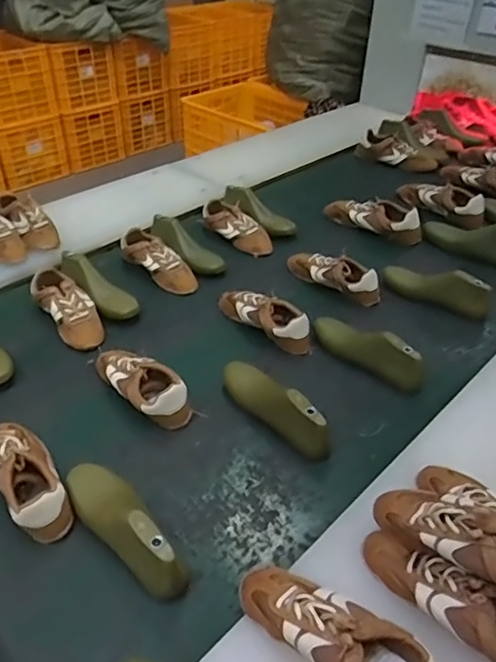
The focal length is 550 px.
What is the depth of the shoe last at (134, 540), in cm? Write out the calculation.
Opposite edges: (71, 468), (186, 589)
True size ≈ 21.8 cm
Size in the image = √((186 − 71)² + (589 − 468)²) = 167 px
Depth = focal length × true size ÷ size in the image = 550 × 21.8 ÷ 167 = 71.8 cm
